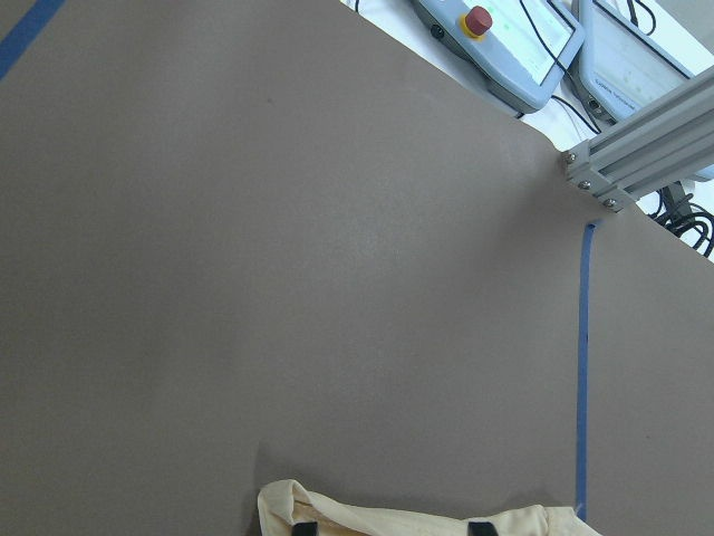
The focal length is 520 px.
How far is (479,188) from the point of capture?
38.6cm

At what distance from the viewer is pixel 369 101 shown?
0.36 meters

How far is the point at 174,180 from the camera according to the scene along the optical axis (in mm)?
268

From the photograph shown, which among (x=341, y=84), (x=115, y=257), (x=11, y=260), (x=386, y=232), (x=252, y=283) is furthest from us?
(x=341, y=84)

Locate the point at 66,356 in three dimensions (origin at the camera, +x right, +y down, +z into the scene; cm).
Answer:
(-12.2, 3.6, 21.8)

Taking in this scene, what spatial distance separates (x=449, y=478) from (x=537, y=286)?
0.16m

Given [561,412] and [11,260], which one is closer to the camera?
[11,260]

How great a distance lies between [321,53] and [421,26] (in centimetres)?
28.2

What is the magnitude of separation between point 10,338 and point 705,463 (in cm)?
48.9

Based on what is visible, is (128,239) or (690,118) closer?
(128,239)

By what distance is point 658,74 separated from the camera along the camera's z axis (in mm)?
815

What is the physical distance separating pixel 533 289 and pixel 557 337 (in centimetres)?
3.8

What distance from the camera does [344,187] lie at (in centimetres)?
32.2

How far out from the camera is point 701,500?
400 millimetres

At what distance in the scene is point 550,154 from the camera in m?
0.44

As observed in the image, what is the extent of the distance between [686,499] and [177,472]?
37.8 cm

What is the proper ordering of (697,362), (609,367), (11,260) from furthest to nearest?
1. (697,362)
2. (609,367)
3. (11,260)

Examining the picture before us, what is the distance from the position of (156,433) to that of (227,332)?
0.183ft

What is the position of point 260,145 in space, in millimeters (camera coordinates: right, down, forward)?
(-56, -73, 301)

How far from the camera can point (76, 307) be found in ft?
0.74

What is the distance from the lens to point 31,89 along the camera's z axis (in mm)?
246

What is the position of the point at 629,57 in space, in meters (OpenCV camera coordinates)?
(0.410, -0.322, 0.779)
